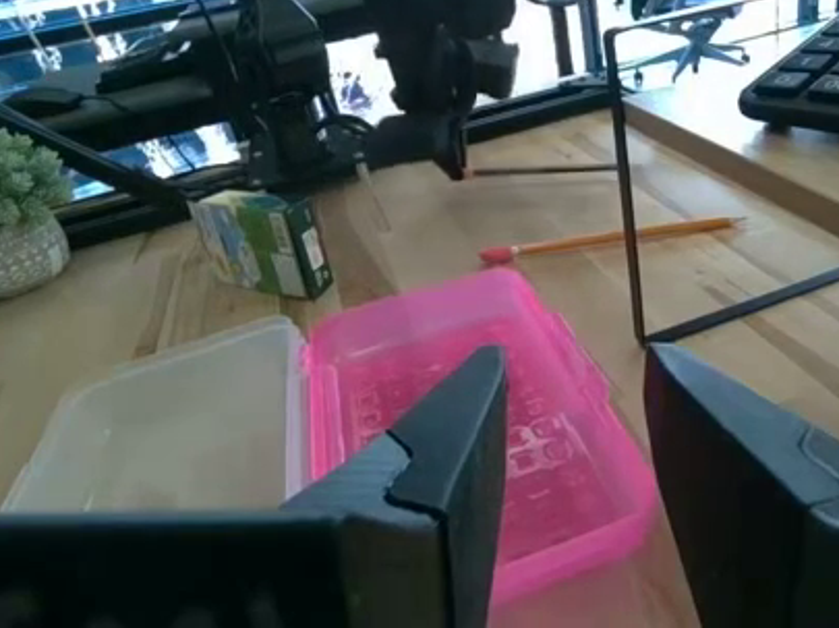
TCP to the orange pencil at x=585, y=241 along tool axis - 15.1 in
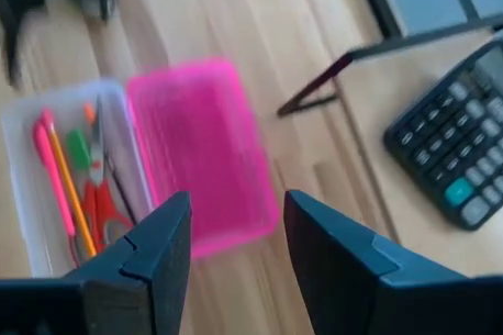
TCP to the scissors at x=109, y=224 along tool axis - 9.5 in
